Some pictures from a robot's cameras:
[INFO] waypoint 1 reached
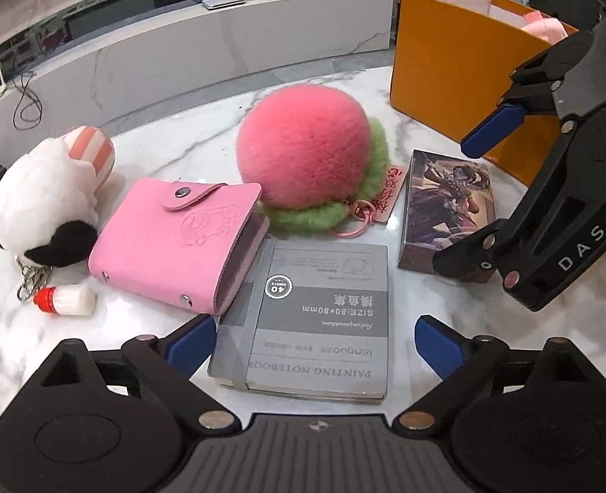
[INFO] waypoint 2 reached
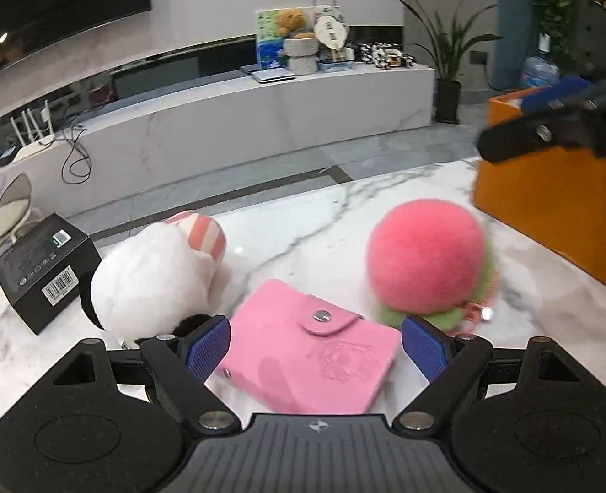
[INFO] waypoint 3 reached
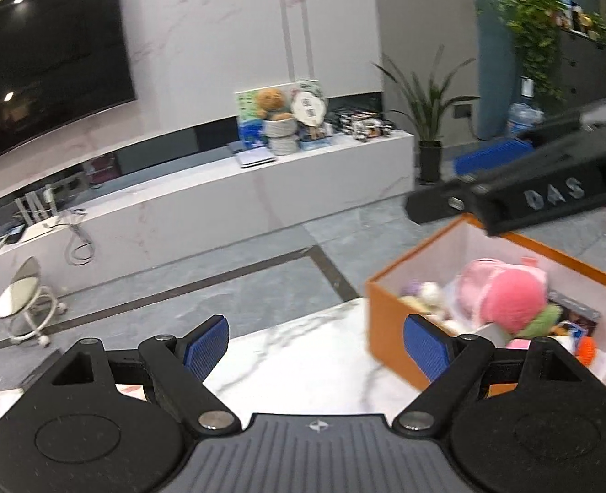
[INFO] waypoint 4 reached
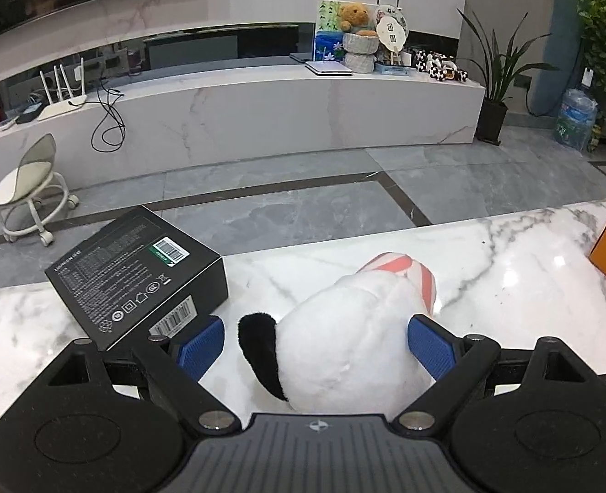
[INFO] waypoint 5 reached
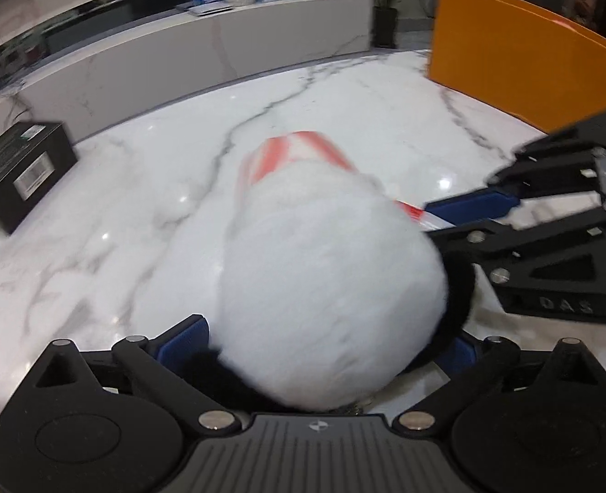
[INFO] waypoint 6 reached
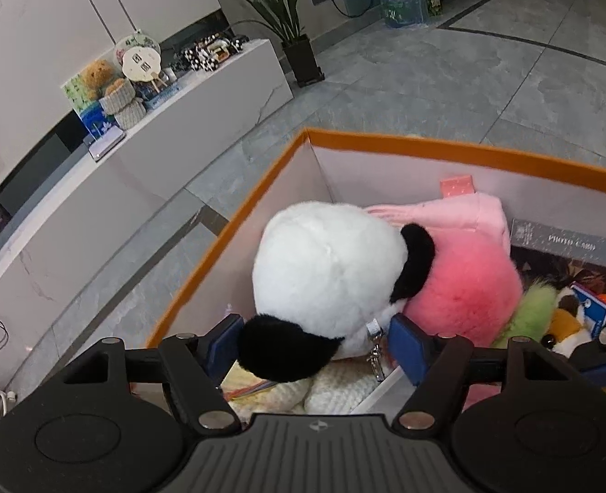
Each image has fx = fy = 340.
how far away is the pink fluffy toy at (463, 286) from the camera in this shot The pink fluffy toy at (463, 286) sits about 13.4 cm away.
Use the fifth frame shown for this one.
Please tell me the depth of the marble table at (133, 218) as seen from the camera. About 21.2 cm.
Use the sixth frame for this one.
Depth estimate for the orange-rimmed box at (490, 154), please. It's roughly 17.5 cm from the lens.
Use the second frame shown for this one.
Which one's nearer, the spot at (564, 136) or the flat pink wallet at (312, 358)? That's the spot at (564, 136).
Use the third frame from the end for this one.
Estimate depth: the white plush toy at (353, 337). It's 14.8 cm away.
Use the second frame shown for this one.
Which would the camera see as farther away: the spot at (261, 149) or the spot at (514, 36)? The spot at (514, 36) is deeper.
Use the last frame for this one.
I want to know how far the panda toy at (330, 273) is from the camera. Maybe 11.7 cm.
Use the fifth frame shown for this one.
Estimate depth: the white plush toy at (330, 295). Somewhere near 9.1 cm.
